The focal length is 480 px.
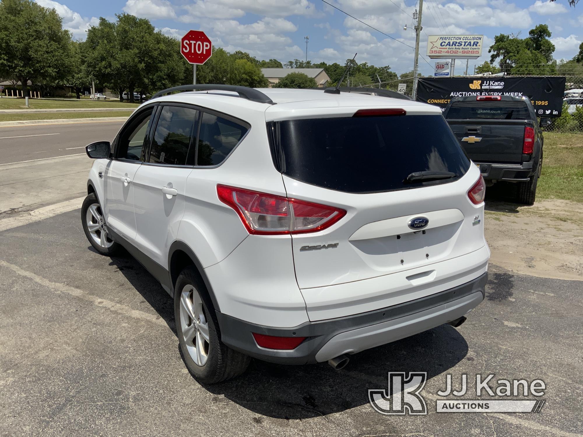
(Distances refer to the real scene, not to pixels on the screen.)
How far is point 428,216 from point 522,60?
3100 inches

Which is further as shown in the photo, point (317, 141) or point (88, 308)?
point (88, 308)

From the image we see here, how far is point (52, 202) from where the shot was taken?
7797 mm

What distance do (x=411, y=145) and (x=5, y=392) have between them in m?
2.96

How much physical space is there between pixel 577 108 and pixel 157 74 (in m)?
61.6

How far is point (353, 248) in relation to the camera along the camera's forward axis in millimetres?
2527

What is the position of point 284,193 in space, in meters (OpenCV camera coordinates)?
(-0.03, -0.13, 2.42)

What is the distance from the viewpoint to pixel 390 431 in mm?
2697

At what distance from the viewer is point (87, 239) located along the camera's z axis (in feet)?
19.8

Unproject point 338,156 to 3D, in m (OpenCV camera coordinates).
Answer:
(0.26, -0.34, 2.61)

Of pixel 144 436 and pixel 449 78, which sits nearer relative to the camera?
pixel 144 436

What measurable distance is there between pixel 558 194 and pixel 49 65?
5721 cm

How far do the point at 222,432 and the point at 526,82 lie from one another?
21109 millimetres

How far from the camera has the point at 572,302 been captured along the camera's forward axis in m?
4.44

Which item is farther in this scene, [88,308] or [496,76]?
[496,76]

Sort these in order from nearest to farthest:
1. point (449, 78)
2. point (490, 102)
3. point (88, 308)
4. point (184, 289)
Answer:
1. point (184, 289)
2. point (88, 308)
3. point (490, 102)
4. point (449, 78)

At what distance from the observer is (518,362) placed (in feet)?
11.2

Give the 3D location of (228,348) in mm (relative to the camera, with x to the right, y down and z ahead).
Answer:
(-373, 770, 2830)

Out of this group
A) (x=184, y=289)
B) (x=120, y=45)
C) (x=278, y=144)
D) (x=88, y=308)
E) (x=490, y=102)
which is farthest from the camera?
(x=120, y=45)

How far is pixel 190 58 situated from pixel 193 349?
30.5 feet

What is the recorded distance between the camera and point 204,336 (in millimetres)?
3008

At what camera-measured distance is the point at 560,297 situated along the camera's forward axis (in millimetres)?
4543

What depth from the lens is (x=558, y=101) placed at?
19797 millimetres
